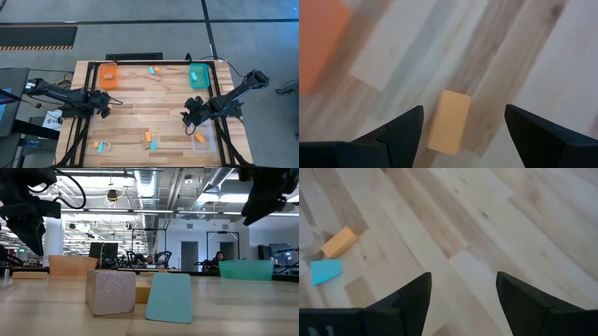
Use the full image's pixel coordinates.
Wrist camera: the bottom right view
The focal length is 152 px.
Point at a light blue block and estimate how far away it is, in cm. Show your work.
Pixel: (326, 270)
Endpoints: (324, 260), (327, 280)
Size in the image = sqrt((327 - 324)^2 + (280 - 260)^2) = 20 px
Actual size ≈ 3.6 cm
Distance from the camera = focal length * actual size / size in the image = 152 * 3.6 / 20 = 27.4 cm
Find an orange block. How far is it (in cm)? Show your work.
Pixel: (340, 242)
Endpoints: (324, 256), (353, 231)
Size in the image = sqrt((353 - 324)^2 + (256 - 231)^2) = 38 px
Actual size ≈ 6.7 cm
Distance from the camera = focal length * actual size / size in the image = 152 * 6.7 / 38 = 26.8 cm
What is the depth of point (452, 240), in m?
0.267
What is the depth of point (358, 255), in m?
0.280
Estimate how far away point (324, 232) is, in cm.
29.8
